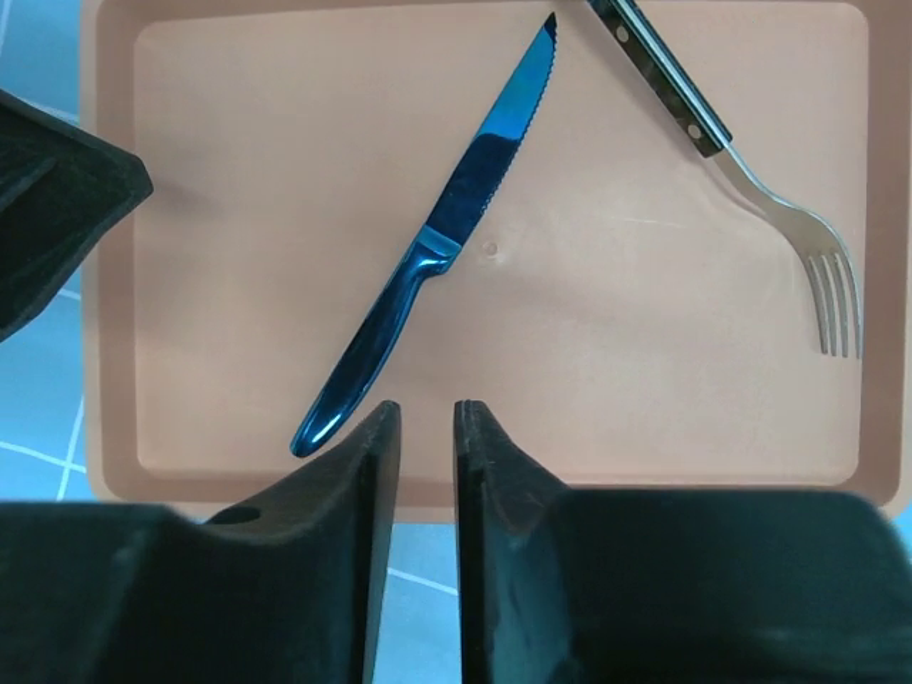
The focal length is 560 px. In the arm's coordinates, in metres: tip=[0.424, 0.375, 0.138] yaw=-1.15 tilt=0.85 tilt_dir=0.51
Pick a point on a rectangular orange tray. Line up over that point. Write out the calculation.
Rectangular orange tray: at (629, 317)
Going straight down, the gripper lands at: (454, 377)
Error right in the image ≈ 0.076 m
Error up in the image ≈ 0.027 m
Image right, in the arm's axes = (cos(yaw), sin(yaw)) = (cos(-1.15), sin(-1.15)) = (0.408, -0.913)
Image up, in the arm's axes = (-sin(yaw), cos(yaw)) = (0.913, 0.408)
Move = error right × image right + error up × image up = 0.076 × (0.408, -0.913) + 0.027 × (0.913, 0.408) = (0.056, -0.058) m
New position = tip + move = (0.424, 0.375) + (0.056, -0.058) = (0.480, 0.317) m
Distance to move = √(0.056² + (-0.058)²) = 0.081 m
Lined up to begin with (within 0.02 m)? 0.081 ≥ 0.02, so no
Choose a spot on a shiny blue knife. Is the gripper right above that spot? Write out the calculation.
Shiny blue knife: at (473, 184)
Going straight down, the gripper lands at: (454, 377)
Error right in the image ≈ 0.008 m
Error up in the image ≈ 0.083 m
Image right, in the arm's axes = (cos(yaw), sin(yaw)) = (cos(-1.15), sin(-1.15)) = (0.408, -0.913)
Image up, in the arm's axes = (-sin(yaw), cos(yaw)) = (0.913, 0.408)
Move = error right × image right + error up × image up = 0.008 × (0.408, -0.913) + 0.083 × (0.913, 0.408) = (0.079, 0.027) m
New position = tip + move = (0.424, 0.375) + (0.079, 0.027) = (0.503, 0.402) m
Distance to move = √(0.079² + 0.027²) = 0.083 m
Lined up (within 0.02 m)? 0.083 ≥ 0.02, so no
